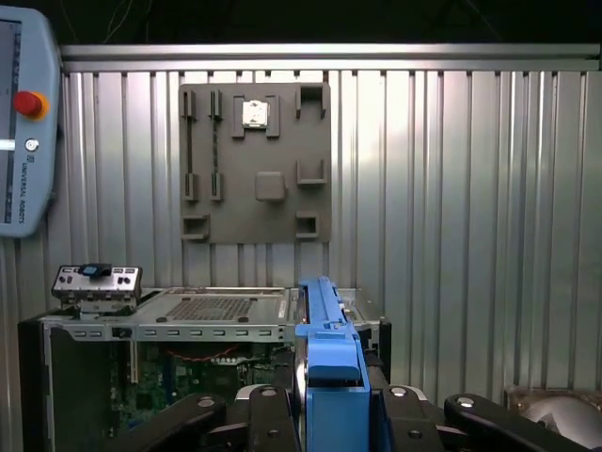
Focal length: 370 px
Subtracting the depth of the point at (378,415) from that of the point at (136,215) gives 41 centimeters.
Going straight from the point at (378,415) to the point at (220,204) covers 43 centimeters.
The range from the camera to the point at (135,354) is 50 centimeters.
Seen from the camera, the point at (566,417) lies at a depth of 49 centimeters.
